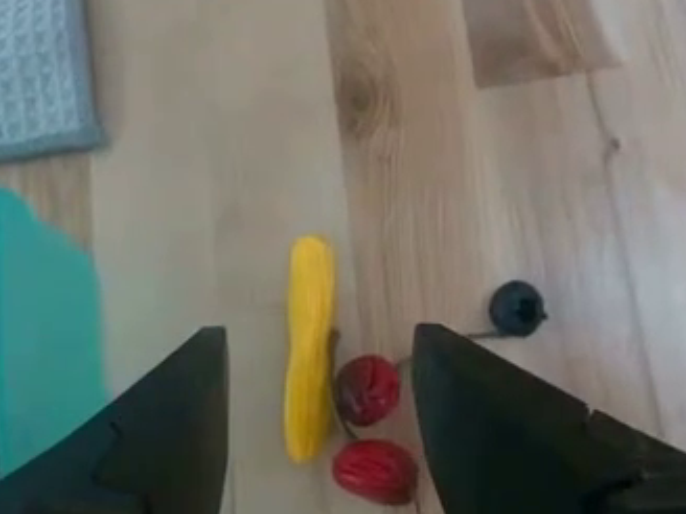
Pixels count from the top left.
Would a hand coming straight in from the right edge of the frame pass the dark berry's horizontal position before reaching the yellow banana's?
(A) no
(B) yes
(B)
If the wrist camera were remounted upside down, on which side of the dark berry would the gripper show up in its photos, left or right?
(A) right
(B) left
(A)
